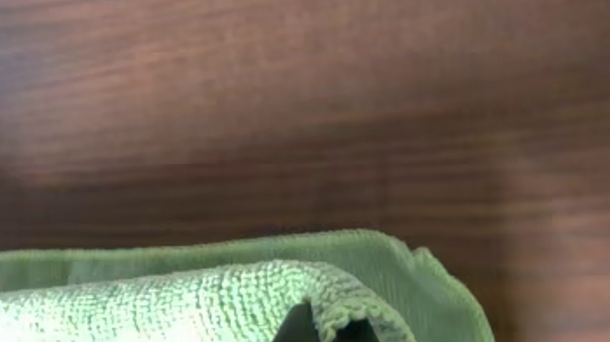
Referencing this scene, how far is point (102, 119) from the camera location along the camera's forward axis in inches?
10.16

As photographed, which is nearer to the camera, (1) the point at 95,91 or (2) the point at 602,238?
(2) the point at 602,238

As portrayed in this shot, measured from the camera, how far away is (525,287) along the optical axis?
0.184 metres

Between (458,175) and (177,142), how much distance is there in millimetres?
117

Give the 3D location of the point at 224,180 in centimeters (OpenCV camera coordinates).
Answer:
(-3.2, 0.4, 23.0)

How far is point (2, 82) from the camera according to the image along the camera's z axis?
28.5 centimetres

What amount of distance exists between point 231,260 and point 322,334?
0.143m

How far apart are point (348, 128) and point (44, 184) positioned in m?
0.147

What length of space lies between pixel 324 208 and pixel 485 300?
0.065m

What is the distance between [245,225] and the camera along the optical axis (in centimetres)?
22.4

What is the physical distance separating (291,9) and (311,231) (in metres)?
0.091

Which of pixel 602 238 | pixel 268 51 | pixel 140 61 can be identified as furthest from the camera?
pixel 140 61

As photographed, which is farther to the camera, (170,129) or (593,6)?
(170,129)

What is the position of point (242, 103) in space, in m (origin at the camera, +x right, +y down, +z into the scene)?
(-0.026, -0.028, 0.233)

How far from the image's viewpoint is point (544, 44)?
0.192 metres

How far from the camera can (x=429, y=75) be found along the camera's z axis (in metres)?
0.206

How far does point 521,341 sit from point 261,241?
0.097 metres

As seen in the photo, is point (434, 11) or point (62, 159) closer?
point (434, 11)

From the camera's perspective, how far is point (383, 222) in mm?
204

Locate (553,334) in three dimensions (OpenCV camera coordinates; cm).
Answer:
(7.8, 5.1, 17.9)

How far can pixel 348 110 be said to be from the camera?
21.5cm

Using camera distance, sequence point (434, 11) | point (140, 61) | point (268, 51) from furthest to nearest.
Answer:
1. point (140, 61)
2. point (268, 51)
3. point (434, 11)

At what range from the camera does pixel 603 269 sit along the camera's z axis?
17.6cm
